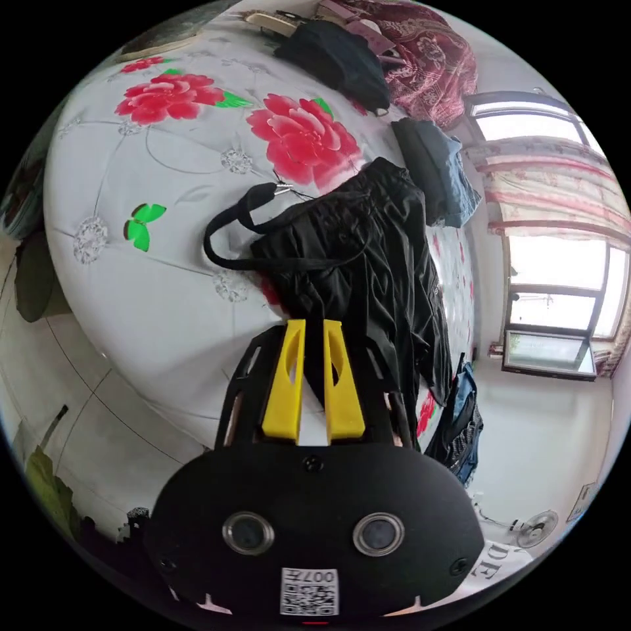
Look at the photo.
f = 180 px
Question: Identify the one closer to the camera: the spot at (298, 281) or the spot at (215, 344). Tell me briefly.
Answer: Going with the spot at (215, 344).

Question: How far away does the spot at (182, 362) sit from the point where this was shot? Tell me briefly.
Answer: Close to 11.4 cm.

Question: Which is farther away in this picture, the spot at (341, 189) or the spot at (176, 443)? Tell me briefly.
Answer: The spot at (341, 189) is further away.

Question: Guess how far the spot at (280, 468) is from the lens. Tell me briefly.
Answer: Close to 4.4 cm.

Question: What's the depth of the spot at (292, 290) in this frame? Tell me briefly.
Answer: 17.1 cm or so.

